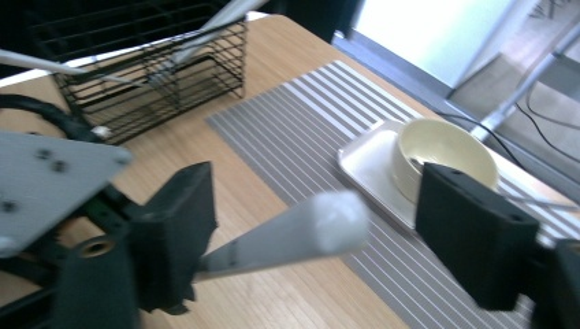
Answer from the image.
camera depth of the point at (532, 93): 188.3 centimeters
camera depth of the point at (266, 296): 27.8 centimeters
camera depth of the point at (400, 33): 171.0 centimeters
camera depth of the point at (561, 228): 38.8 centimeters
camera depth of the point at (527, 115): 172.5 centimeters
